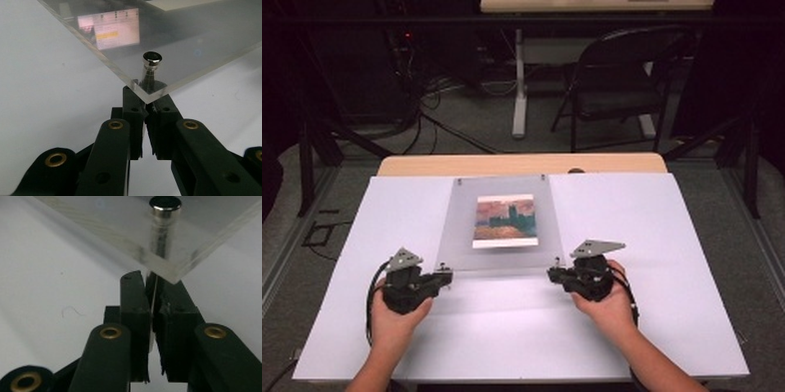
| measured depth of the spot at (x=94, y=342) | 6.3 cm |
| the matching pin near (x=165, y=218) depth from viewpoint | 6.4 cm |
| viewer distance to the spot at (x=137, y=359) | 7.2 cm |
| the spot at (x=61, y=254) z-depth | 18.5 cm |
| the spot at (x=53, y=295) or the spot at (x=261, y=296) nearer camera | the spot at (x=261, y=296) |
